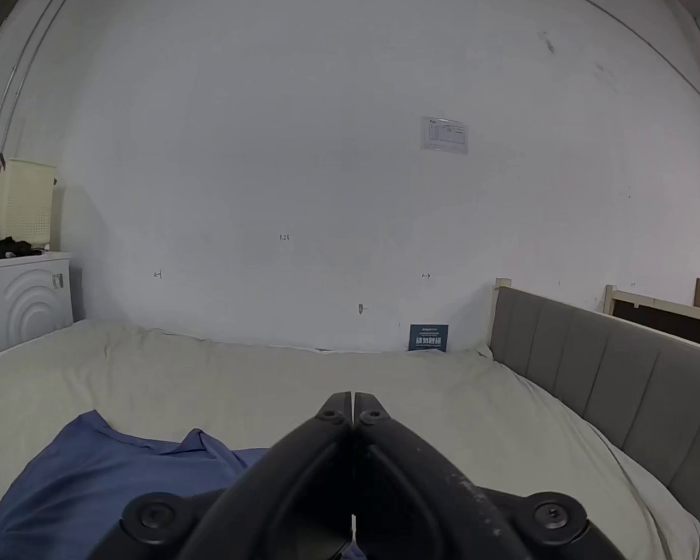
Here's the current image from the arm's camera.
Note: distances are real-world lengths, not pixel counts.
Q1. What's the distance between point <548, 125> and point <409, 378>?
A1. ~1417 mm.

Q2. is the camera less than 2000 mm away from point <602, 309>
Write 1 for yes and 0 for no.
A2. 1

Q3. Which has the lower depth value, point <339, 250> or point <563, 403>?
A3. Point <563, 403>.

